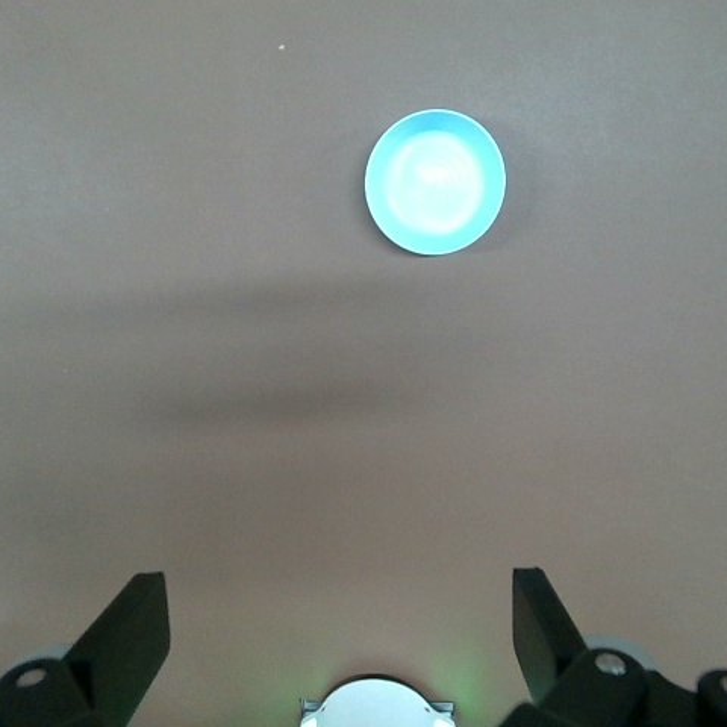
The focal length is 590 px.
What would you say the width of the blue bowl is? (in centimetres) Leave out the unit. 12.3
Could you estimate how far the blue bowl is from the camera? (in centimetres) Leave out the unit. 53.5
